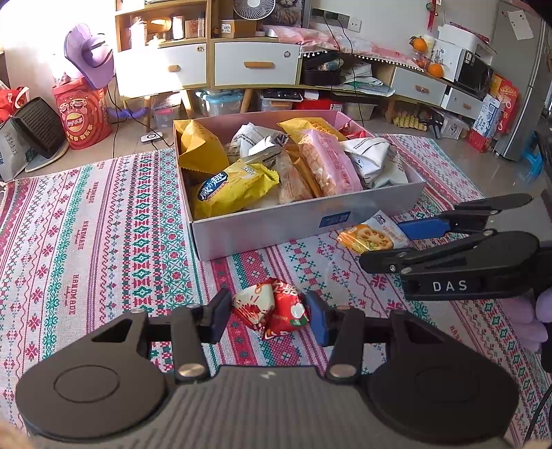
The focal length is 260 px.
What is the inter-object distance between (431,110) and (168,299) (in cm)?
189.5

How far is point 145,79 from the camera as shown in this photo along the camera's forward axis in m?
0.813

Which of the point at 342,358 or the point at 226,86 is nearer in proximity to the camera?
the point at 342,358

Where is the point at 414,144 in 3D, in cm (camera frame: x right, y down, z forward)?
(28.5, -17.9, 41.9)

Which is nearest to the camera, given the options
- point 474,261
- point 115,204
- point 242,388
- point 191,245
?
point 242,388

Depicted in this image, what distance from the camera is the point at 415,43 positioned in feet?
3.443

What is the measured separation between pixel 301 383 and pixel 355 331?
3.3 centimetres

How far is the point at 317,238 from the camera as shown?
23.3 cm

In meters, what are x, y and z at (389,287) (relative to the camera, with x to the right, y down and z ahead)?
(0.104, 0.044, 0.201)

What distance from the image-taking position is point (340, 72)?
1.009 metres

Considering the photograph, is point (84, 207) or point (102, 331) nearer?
point (102, 331)

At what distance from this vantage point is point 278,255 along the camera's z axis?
0.724 feet

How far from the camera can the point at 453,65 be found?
39.32 inches

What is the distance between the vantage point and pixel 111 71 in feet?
2.623

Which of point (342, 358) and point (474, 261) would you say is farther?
point (474, 261)

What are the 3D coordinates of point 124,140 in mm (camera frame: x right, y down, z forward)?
(-640, -424, 957)

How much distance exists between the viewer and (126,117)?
3.145 feet

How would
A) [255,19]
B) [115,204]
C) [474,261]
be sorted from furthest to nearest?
1. [255,19]
2. [115,204]
3. [474,261]

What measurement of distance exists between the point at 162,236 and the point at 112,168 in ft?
0.511

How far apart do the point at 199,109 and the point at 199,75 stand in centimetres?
24.0

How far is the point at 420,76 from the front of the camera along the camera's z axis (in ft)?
3.418

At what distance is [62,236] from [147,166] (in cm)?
14.0

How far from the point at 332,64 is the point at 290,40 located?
0.721ft
